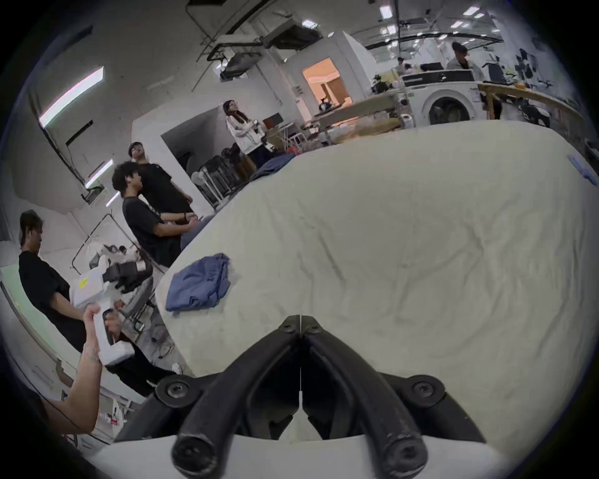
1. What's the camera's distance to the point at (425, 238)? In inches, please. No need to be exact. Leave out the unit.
10
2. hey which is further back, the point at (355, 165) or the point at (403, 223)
point at (355, 165)
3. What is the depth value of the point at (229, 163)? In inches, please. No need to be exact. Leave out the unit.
177
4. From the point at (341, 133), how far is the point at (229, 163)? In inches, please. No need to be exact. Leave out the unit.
149
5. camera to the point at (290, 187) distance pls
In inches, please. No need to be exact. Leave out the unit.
28
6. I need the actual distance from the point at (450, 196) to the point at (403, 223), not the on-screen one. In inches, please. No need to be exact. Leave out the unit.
5
